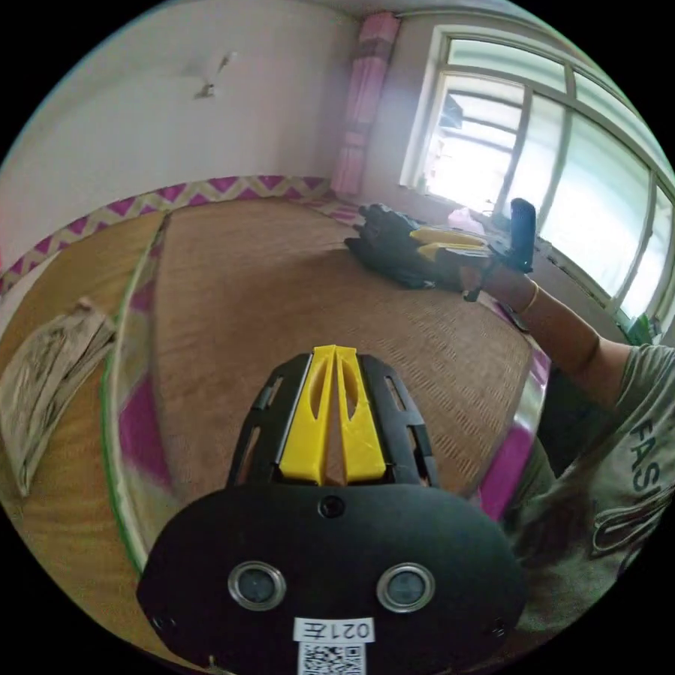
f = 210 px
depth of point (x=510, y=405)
Looks like 34.6 cm.

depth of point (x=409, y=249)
Looks like 60.5 cm.

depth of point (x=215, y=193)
Looks like 122.1 cm.

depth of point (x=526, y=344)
Looks like 52.8 cm.

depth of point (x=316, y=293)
Looks like 50.4 cm.

